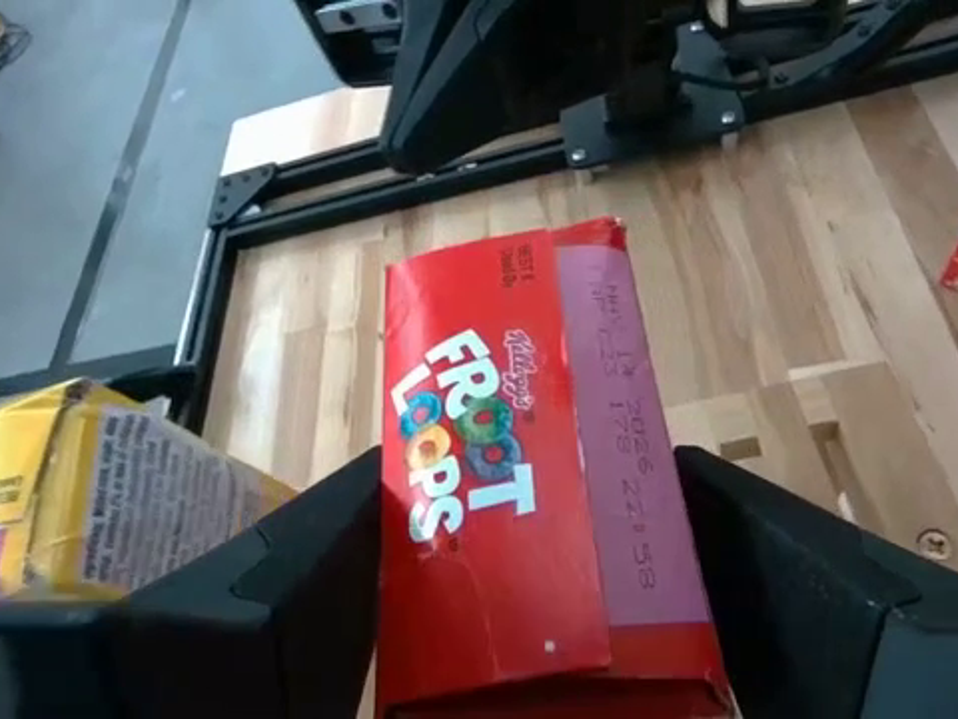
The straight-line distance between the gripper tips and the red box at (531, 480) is 2.7 centimeters.
